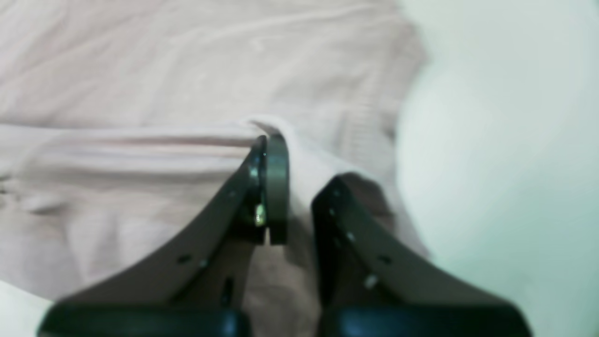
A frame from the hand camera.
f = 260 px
How far is the fabric at [141, 69] from me, looking through this camera?
Answer:
17.6 cm.
What depth would a depth sensor at the camera report for point [354, 131]?
Answer:
About 16.9 cm.
How far is point [339, 221] from me, looking through this camera?
Answer:
I'd say 7.4 cm.
Camera distance of point [17, 42]?
Answer:
Roughly 18.1 cm.
need distance point [17, 42] to point [565, 25]
Answer:
About 41.3 cm apart.
Could you check if point [160, 178] is closer to the camera than 20 cm?
Answer:
Yes
Depth reading at point [358, 95]?
Answer:
Looks like 17.6 cm.
